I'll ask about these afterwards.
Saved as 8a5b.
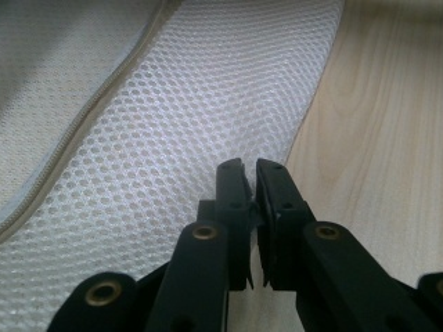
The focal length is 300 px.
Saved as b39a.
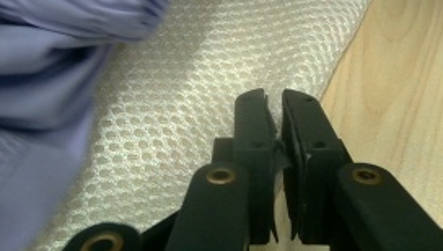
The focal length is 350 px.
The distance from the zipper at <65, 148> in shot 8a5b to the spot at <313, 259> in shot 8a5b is 0.10 m.
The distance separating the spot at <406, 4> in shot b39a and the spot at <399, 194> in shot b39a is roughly 0.12 m.
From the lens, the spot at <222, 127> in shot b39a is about 0.10 m away.
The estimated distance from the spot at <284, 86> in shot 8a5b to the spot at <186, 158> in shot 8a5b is 0.06 m.
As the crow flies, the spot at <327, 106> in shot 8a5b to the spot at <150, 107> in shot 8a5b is 0.08 m.
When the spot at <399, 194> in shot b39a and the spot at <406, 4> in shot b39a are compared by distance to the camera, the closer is the spot at <399, 194> in shot b39a.
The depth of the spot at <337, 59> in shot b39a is 0.12 m.
